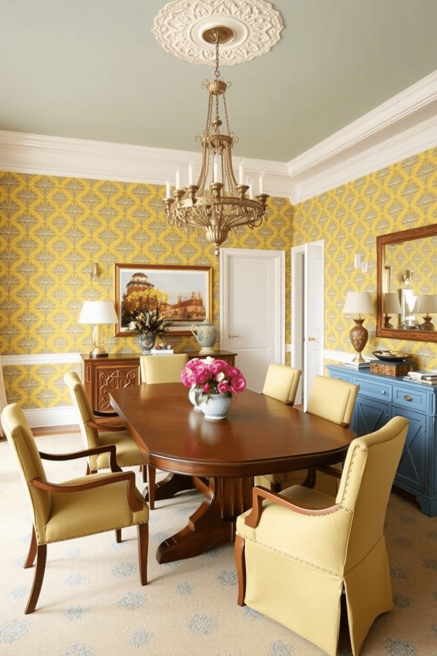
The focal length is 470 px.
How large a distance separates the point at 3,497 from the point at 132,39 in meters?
3.39

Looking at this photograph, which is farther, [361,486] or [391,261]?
[391,261]

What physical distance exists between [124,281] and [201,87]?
8.10 ft

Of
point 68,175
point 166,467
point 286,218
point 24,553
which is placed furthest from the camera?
point 286,218

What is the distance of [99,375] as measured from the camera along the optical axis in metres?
5.05

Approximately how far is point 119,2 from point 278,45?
108 centimetres

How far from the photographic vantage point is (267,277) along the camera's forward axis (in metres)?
6.36

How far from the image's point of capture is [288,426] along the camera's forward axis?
2.68m

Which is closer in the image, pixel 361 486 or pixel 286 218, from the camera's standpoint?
pixel 361 486

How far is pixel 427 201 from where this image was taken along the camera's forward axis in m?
4.09

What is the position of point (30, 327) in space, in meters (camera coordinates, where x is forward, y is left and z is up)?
(5.30, 2.13, 0.01)

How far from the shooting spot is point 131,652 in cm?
194

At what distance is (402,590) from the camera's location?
2393 mm

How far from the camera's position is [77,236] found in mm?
5441

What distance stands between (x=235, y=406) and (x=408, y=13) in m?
2.70

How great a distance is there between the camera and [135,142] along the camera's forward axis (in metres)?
5.18

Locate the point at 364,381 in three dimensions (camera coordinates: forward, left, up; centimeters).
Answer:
(403, -125, -46)

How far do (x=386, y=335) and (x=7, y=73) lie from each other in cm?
395

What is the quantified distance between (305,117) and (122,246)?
2509 mm

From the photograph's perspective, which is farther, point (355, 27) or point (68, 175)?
point (68, 175)

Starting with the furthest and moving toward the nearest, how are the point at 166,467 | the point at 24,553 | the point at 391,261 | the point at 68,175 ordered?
1. the point at 68,175
2. the point at 391,261
3. the point at 24,553
4. the point at 166,467

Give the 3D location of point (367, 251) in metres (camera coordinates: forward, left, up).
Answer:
(4.89, -1.56, 0.79)

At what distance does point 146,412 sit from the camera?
304cm
